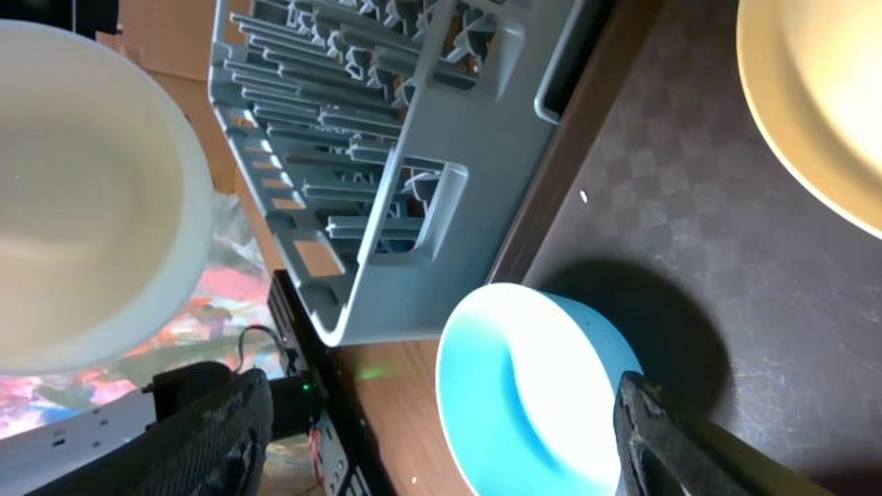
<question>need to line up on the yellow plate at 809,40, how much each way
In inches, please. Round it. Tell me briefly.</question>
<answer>5 in right and 3 in up, then it's aligned.</answer>
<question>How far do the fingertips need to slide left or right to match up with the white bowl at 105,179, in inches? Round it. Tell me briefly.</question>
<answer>About 6 in left.</answer>
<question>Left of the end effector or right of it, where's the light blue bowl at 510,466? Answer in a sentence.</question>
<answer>For the light blue bowl at 510,466, it's right.</answer>
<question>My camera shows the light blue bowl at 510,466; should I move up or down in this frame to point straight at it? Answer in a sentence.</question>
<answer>Go down.</answer>
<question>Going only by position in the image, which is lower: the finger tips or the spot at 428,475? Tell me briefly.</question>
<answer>The spot at 428,475 is lower in the image.</answer>
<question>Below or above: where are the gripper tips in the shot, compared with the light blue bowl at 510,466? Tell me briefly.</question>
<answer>In the shot, the gripper tips are above the light blue bowl at 510,466.</answer>
